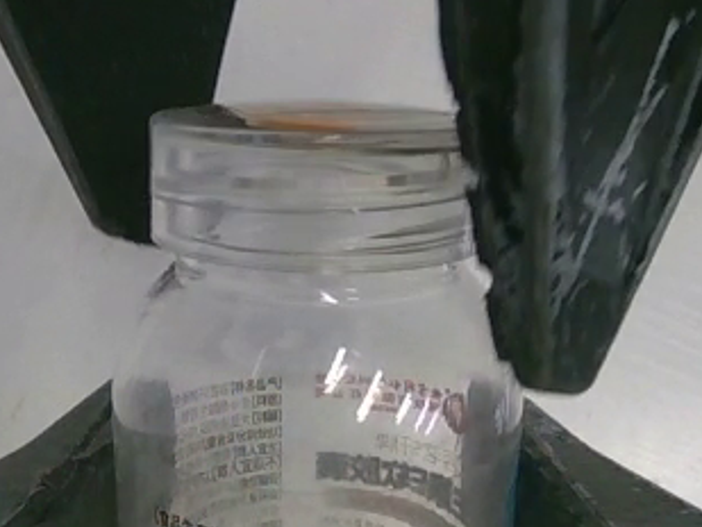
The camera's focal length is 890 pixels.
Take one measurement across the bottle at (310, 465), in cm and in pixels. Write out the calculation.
Actual span: about 4.6 cm
Edges: (117, 465), (514, 465)
Apparent span = 514 - 117 = 397 px
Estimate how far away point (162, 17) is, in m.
0.123
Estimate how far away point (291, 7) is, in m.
0.331
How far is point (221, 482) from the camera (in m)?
0.092
